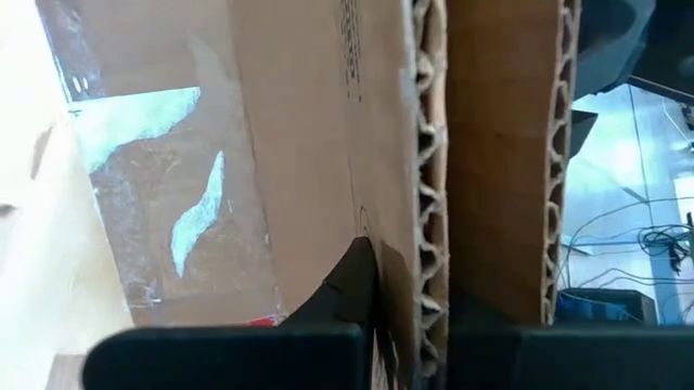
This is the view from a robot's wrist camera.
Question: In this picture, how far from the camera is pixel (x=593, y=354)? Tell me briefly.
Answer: Looks like 35 mm.

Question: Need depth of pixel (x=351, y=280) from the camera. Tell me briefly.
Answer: It's about 75 mm away.

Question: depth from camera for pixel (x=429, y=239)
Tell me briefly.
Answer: Close to 60 mm.

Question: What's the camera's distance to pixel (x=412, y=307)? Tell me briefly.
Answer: Depth: 61 mm.

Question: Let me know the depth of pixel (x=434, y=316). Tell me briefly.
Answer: It's about 60 mm away.

